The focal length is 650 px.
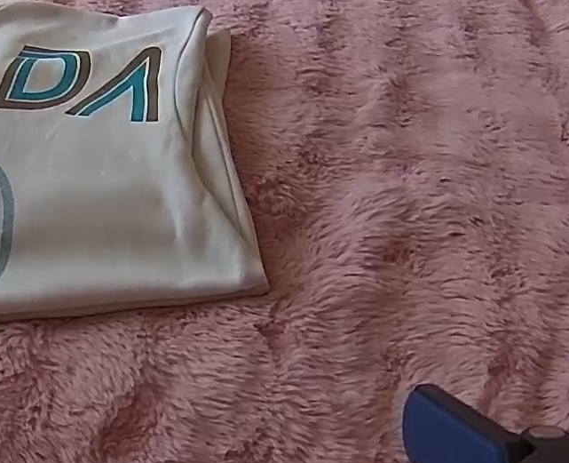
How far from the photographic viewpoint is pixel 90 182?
409 mm

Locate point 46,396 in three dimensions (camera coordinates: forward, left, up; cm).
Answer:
(31.0, 11.8, -8.4)

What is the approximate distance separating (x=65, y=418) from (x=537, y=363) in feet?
0.798

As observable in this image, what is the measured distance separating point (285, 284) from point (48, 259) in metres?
0.137

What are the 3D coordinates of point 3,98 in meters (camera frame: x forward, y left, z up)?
(0.457, 0.208, 0.101)

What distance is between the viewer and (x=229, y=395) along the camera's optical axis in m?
0.314

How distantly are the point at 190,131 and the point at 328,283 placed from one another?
0.514ft

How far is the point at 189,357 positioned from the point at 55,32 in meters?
0.343

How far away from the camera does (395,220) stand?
0.392 metres

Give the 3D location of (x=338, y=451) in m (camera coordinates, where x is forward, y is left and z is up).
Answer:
(0.295, -0.027, -0.101)

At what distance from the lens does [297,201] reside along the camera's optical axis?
40.8 cm

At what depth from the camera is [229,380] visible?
0.320 meters

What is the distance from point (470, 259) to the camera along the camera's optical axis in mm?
375

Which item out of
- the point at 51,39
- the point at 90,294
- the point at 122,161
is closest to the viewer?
the point at 90,294

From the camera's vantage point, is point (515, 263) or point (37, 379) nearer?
point (37, 379)

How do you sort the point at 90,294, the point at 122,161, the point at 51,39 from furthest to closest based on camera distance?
1. the point at 51,39
2. the point at 122,161
3. the point at 90,294

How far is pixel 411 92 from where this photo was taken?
0.492 metres

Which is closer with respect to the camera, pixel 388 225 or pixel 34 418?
pixel 34 418

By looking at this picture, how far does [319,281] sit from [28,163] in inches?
8.27

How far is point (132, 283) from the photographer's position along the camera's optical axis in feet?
1.162

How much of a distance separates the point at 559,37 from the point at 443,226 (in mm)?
312

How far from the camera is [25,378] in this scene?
31.7 centimetres

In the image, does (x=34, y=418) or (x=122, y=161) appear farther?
(x=122, y=161)
